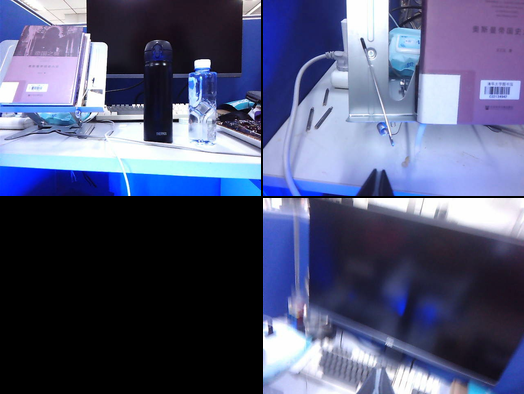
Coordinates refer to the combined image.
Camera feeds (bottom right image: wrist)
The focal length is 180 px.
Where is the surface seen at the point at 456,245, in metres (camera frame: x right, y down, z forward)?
(0.134, -0.109, 0.409)

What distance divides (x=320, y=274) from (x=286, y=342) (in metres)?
0.281

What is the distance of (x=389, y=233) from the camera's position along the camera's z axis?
1.488ft

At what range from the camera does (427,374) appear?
70.4 centimetres

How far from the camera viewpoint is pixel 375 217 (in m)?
0.453

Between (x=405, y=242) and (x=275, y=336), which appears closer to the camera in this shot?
(x=405, y=242)

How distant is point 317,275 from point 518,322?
554 mm

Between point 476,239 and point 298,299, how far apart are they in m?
0.733

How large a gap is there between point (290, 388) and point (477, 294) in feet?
1.938

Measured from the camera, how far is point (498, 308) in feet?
1.384

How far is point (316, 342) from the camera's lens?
681 mm

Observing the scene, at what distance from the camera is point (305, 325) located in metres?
0.723

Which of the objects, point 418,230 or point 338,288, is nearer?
point 418,230

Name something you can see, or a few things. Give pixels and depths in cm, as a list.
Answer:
- dark monitor (409, 288): 48.2 cm
- keyboard (345, 363): 62.6 cm

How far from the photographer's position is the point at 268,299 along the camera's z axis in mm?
732

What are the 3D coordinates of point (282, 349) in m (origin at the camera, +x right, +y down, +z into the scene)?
(-0.374, 0.178, 0.616)

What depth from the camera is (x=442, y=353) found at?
515 mm

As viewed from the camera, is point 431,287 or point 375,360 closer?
point 431,287
